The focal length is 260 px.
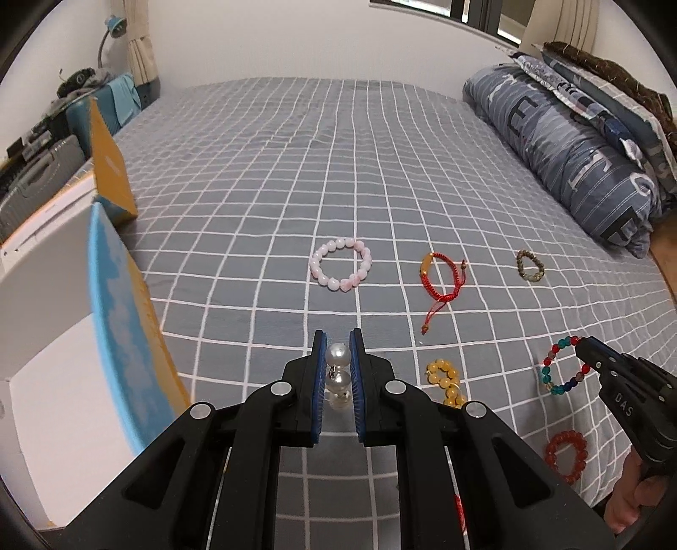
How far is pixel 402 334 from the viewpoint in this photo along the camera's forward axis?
233mm

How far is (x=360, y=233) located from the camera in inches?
12.73

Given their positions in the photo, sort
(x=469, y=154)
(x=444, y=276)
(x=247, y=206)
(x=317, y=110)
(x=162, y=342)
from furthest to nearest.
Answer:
(x=317, y=110)
(x=469, y=154)
(x=247, y=206)
(x=444, y=276)
(x=162, y=342)

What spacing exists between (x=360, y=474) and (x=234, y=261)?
24.4 centimetres

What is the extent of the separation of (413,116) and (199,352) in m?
0.86

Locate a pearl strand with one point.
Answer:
(338,355)

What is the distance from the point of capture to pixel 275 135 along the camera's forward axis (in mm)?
548

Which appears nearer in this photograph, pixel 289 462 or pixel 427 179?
pixel 289 462

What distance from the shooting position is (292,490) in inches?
5.59

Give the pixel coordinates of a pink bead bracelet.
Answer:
[342, 263]

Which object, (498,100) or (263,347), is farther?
(498,100)

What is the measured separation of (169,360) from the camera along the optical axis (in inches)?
7.48

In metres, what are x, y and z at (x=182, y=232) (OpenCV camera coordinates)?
(-0.208, -0.062, 0.303)

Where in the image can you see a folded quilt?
(562, 143)

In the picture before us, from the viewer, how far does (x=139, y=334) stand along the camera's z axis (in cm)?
14.9

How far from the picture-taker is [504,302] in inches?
10.47

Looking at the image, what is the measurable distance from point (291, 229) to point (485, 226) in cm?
30.3

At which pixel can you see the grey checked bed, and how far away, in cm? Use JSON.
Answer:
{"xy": [297, 168], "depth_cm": 43.7}

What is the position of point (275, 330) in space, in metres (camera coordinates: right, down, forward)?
(-0.055, 0.047, 0.227)

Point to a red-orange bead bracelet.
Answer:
(566, 455)

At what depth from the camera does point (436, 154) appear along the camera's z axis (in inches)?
21.72

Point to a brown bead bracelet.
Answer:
(530, 265)

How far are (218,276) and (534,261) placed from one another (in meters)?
0.44
